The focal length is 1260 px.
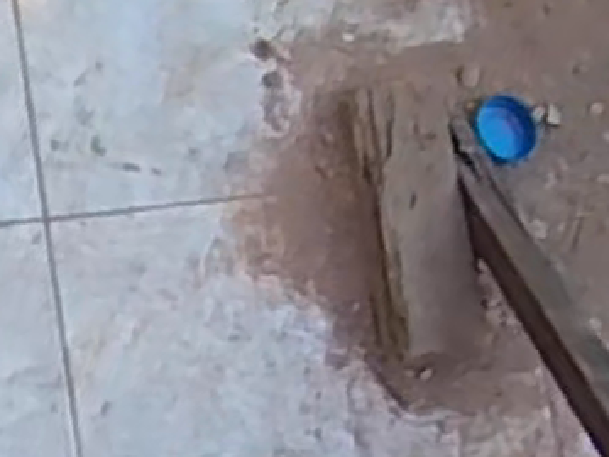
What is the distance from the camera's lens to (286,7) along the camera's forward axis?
3.486 ft

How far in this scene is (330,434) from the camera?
3.305 feet

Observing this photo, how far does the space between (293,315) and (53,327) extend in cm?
19.3

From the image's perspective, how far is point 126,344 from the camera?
3.251ft

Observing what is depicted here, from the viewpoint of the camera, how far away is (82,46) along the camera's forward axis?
1027mm

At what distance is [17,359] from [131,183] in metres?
0.17

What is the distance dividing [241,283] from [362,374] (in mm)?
123

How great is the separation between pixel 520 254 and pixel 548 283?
0.04 meters

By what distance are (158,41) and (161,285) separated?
0.656ft

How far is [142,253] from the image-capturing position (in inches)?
39.59

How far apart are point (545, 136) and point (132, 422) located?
412 millimetres

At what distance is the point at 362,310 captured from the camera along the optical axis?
101.9 cm

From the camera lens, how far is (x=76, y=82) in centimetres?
102.1

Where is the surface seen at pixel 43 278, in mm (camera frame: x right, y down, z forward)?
(-207, 39, 985)

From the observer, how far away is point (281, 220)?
3.389 feet

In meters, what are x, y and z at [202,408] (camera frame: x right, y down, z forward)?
(-0.081, 0.143, 0.994)

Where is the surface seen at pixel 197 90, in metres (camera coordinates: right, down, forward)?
(-0.088, -0.112, 1.041)

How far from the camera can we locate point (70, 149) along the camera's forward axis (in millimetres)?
1009
